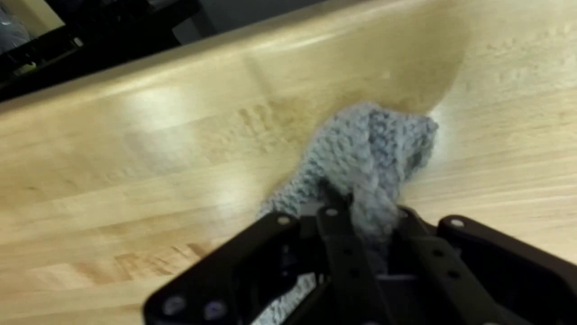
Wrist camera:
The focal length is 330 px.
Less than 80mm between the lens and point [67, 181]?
nope
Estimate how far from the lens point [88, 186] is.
Roughly 18.6cm.
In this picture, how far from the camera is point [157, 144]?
Estimated at 16.6cm.
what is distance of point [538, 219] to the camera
17.5cm, roughly.
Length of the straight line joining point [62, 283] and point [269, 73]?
I'd say 22.8cm.
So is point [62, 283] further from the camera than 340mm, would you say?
nope
